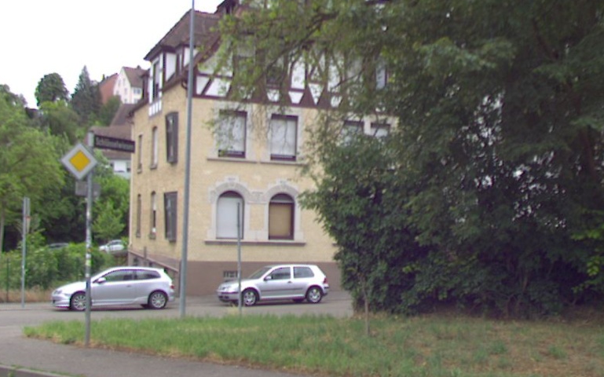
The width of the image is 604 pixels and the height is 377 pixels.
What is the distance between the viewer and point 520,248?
12.2 meters

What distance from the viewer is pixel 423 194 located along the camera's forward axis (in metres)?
12.8

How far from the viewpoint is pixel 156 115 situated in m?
36.0

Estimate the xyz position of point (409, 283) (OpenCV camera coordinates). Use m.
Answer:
(1.85, 1.59, 13.45)

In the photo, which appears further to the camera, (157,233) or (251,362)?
(157,233)

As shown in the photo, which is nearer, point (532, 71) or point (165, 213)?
point (532, 71)

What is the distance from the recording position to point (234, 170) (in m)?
31.2

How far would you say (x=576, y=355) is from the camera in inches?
324

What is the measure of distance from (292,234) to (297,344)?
22.2 metres

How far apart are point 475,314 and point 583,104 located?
379 centimetres

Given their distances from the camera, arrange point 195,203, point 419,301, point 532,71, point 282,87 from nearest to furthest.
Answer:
point 532,71, point 419,301, point 282,87, point 195,203

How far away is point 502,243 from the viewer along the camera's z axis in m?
12.4

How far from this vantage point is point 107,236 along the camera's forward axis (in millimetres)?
76186

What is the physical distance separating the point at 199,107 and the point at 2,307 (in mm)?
10290

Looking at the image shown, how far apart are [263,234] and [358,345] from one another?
22.0 metres

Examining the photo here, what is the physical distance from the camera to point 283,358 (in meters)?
9.58

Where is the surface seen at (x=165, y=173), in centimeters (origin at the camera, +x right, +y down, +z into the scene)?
(-592, -63, 3391)

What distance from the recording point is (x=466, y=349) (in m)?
8.80

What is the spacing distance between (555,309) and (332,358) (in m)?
4.36

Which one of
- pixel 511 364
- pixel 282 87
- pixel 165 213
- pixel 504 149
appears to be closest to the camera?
pixel 511 364

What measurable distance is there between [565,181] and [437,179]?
2.10 metres

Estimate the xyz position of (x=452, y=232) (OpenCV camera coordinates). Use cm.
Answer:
(241, 68, 1259)

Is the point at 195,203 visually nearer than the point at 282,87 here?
No
